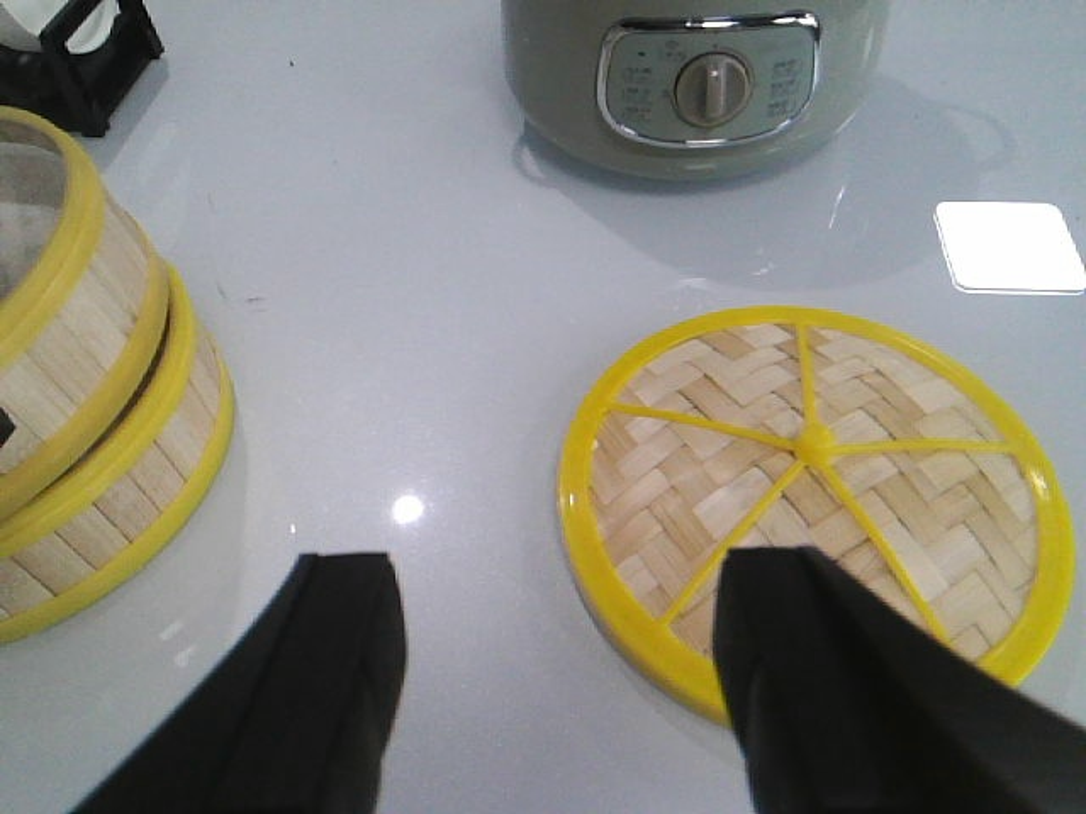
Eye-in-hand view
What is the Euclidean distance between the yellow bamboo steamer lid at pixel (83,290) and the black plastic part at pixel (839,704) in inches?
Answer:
12.8
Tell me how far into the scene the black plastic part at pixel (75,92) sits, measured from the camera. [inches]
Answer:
23.1
